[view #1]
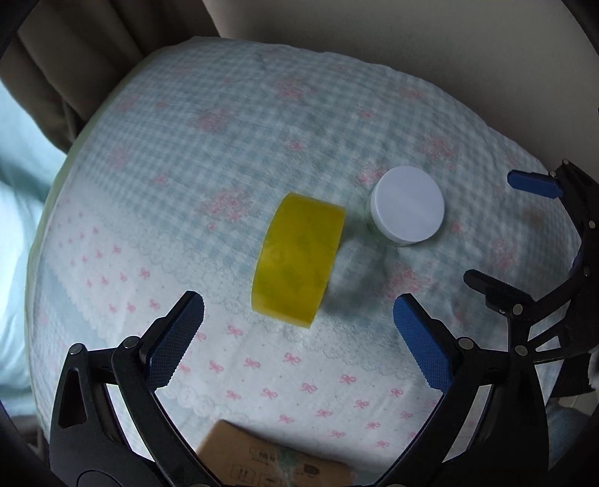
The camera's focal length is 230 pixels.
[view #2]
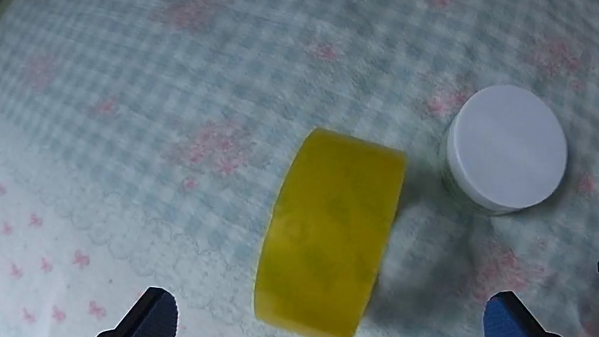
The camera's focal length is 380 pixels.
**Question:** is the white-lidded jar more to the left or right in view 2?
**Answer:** Right.

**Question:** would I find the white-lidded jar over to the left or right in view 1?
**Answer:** Right.

